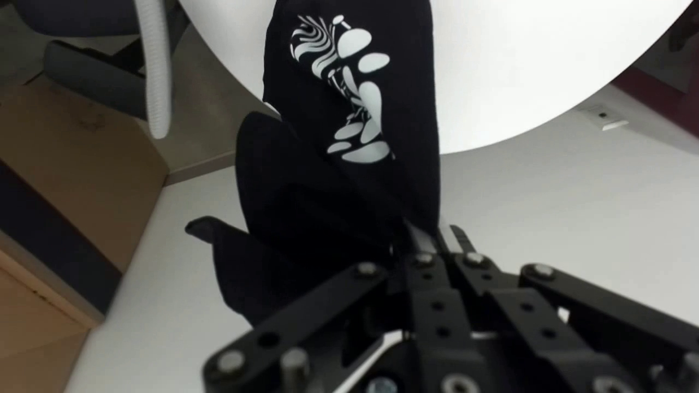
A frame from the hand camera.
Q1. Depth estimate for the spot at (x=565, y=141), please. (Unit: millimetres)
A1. 1123mm.

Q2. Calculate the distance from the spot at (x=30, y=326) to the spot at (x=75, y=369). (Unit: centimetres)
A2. 16.2cm.

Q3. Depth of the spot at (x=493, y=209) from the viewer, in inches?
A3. 40.6in.

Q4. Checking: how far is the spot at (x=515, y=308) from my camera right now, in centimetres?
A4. 9.8cm.

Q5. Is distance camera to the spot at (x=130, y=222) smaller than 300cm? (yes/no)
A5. Yes.

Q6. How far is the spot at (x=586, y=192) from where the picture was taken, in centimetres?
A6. 98.2cm.

